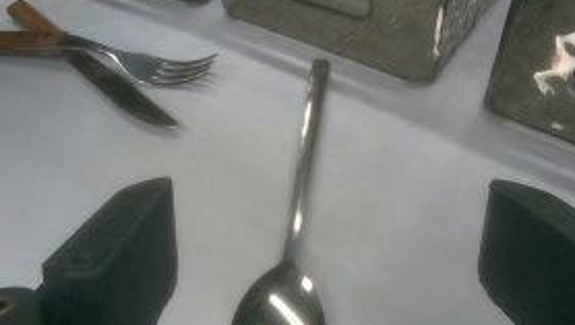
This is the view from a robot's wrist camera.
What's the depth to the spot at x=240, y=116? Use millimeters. 246 mm
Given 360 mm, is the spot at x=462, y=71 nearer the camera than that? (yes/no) yes
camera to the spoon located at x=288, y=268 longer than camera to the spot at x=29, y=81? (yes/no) no
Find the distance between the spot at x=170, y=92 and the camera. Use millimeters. 266 mm
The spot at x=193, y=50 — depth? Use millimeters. 288 mm
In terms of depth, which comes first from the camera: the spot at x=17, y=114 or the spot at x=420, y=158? the spot at x=420, y=158
